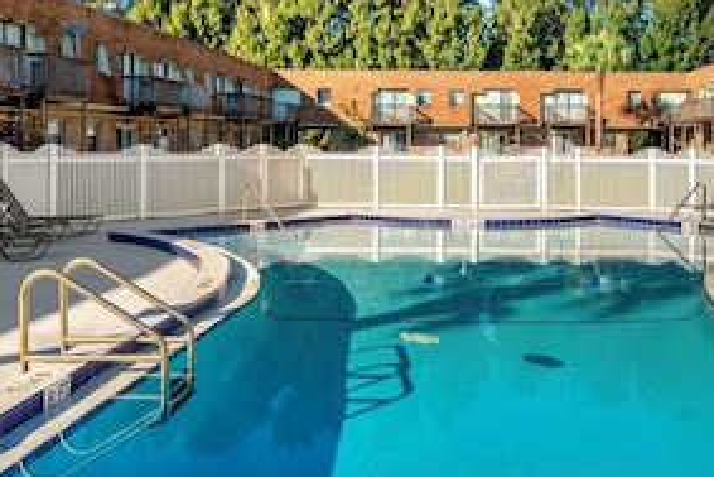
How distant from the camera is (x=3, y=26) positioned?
899 inches

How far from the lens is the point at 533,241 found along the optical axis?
51.7 ft

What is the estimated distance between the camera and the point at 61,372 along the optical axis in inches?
252

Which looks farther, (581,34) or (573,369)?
(581,34)

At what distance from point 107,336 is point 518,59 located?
148ft

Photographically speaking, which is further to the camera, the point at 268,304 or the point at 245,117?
the point at 245,117

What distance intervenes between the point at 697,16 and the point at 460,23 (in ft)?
51.5

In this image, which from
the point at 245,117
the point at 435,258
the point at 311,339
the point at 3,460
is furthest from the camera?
the point at 245,117

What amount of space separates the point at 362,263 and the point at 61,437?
26.4 ft

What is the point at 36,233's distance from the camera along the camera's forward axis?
13.7 m

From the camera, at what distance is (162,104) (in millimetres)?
29585

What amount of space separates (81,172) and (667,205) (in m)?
12.7

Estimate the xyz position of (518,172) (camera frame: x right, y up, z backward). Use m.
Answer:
(4.01, 1.62, -20.18)

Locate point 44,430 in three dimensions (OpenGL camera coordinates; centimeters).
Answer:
(-187, -114, -562)

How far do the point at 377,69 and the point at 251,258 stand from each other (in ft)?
115

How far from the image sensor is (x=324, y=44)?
4987 centimetres

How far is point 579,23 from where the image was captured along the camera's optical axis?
4991cm

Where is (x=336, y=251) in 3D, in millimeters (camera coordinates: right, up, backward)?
(-305, -183, -14767)

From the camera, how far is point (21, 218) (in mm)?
13690

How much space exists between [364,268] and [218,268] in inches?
105

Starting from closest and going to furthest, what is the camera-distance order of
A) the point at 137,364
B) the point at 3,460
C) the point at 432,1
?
the point at 3,460 → the point at 137,364 → the point at 432,1

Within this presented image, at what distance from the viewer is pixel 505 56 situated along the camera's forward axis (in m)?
49.8
